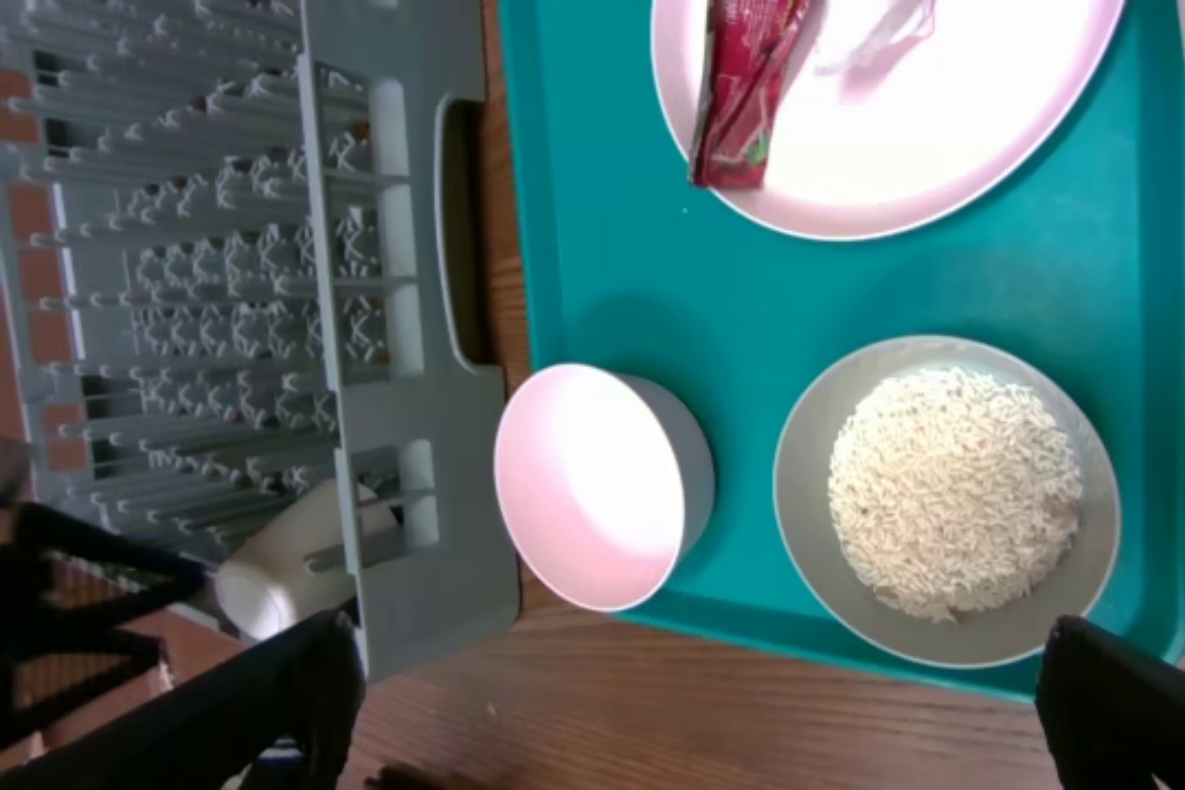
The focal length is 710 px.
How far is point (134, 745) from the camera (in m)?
0.06
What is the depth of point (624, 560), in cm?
36.7
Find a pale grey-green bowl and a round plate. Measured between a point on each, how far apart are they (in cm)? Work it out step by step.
Pale grey-green bowl: pixel (997, 635), depth ≈ 26.3 cm
Round plate: pixel (909, 132), depth ≈ 27.7 cm
Difference across the image ≈ 19.4 cm
Depth difference = 27.7 − 26.3 = 1.4 cm
Straight-line distance = √(difference across the image² + depth difference²) = √(19.4² + 1.4²) = 19.5 cm
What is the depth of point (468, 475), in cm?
41.3
